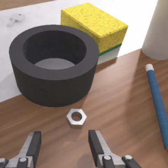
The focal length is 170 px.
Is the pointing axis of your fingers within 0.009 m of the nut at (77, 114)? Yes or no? No
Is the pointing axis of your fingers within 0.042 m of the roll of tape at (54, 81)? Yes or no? No
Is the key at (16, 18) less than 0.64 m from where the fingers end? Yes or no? Yes
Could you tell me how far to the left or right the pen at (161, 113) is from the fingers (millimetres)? 110 mm right
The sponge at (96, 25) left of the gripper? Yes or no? No
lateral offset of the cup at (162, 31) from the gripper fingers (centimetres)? 13.8 cm right
